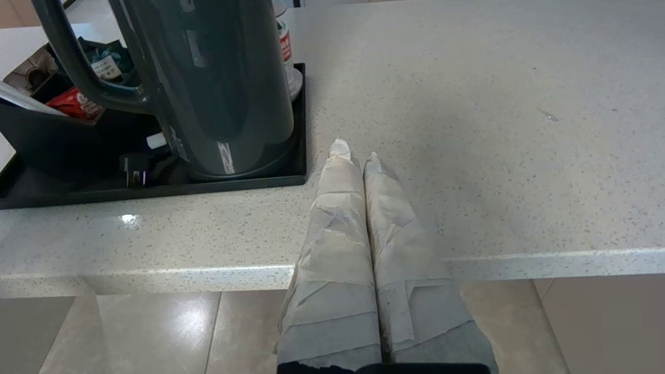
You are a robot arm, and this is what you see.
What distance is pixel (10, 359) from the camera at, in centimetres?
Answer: ~105.9 centimetres
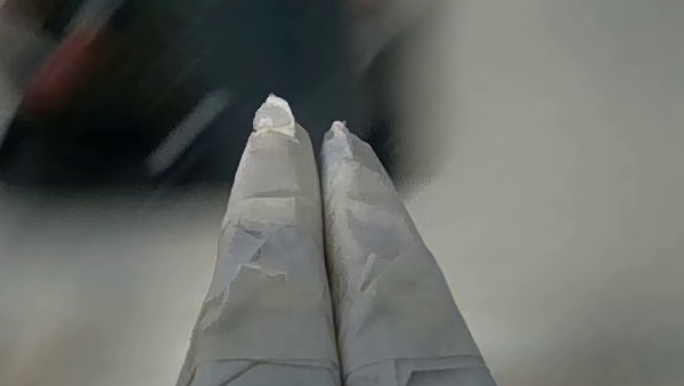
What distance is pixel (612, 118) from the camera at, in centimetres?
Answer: ~52.8 centimetres
